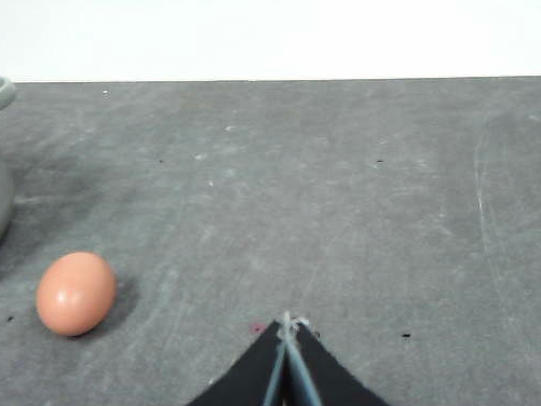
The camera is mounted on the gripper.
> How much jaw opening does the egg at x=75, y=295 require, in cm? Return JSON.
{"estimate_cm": 4.9}
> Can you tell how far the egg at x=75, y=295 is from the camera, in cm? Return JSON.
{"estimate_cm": 27.8}
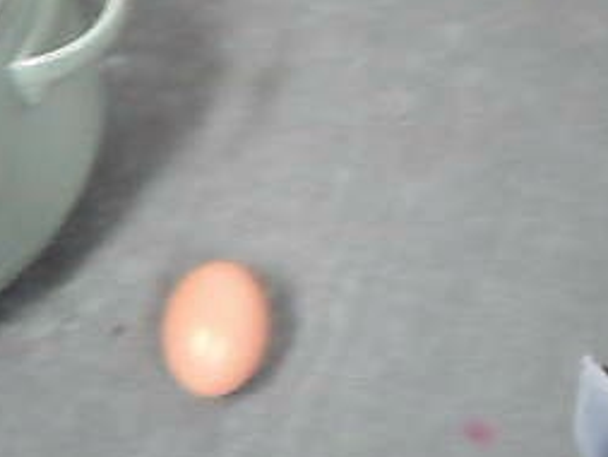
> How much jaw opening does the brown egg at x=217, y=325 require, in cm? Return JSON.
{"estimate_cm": 4.4}
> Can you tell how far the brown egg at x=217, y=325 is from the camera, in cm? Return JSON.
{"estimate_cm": 43.0}
